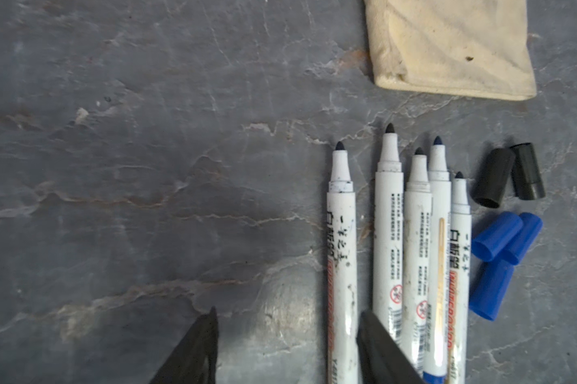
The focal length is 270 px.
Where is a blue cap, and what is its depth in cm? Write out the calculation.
Position in the image: (493, 238)
Edge pixels: (476, 256), (515, 214)
Apparent size = √((515 − 476)² + (256 − 214)²) = 57 px
Real size ≈ 3.5 cm
Distance = focal length × real size / apparent size = 270 × 3.5 / 57 = 16.6 cm
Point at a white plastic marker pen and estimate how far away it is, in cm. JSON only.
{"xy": [342, 211], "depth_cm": 13.0}
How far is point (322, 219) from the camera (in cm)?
13.8
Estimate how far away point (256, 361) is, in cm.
12.6
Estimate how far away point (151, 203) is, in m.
0.112
